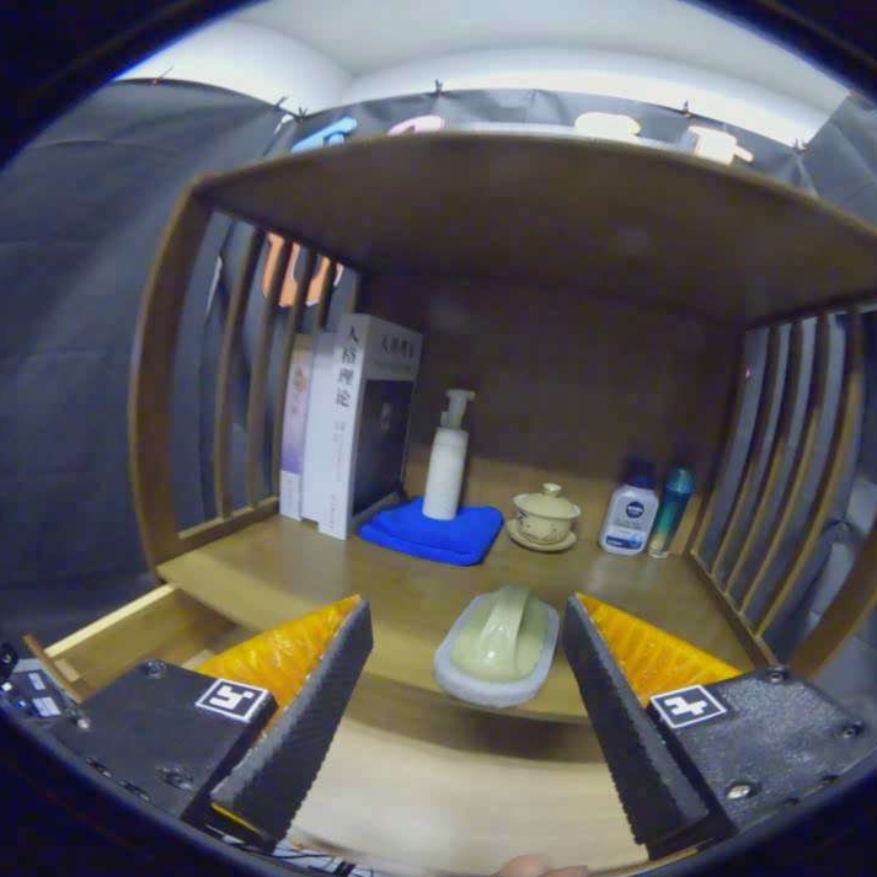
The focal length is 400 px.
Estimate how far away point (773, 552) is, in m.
0.277
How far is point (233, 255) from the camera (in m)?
0.829
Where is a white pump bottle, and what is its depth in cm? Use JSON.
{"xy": [450, 444], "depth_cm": 49.4}
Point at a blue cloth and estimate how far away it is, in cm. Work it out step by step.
Pixel: (455, 539)
Opposite edges: (366, 522), (494, 538)
Apparent span = sqrt((494 - 366)^2 + (538 - 522)^2) = 129 px
Physical span: about 14.6 cm
Depth = focal length * physical span / apparent span = 400 * 14.6 / 129 = 45.3 cm
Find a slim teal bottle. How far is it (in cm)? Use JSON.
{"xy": [680, 481], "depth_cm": 45.5}
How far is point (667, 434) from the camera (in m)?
0.476
